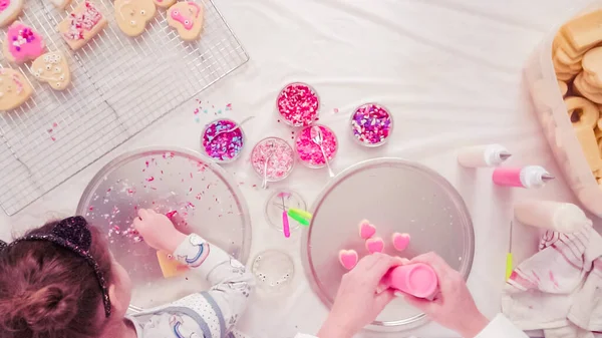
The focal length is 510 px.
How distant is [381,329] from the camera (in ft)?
3.88

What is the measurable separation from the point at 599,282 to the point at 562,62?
0.49m

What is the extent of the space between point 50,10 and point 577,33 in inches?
46.3

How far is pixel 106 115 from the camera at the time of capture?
1172 millimetres

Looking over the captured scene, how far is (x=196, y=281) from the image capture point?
1161 millimetres

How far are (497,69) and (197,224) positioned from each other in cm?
80

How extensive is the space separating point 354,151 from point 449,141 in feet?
0.75

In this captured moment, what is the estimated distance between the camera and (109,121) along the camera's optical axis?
3.84 ft

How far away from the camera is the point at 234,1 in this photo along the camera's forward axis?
1.21 meters

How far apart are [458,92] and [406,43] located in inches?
6.7

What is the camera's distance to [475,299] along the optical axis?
120 centimetres

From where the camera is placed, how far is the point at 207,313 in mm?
1021

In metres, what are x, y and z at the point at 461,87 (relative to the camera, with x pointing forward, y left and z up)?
(1.23, -0.38, 0.19)

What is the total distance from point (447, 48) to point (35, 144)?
3.21ft

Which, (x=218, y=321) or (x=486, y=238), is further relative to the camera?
(x=486, y=238)

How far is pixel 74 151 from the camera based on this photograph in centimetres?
116

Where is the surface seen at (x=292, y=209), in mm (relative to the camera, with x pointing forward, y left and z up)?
(1140, 19, -89)

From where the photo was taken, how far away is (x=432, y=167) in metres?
1.22

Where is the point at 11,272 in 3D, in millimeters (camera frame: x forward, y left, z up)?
(754, 424, -151)

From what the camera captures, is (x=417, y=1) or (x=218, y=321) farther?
(x=417, y=1)
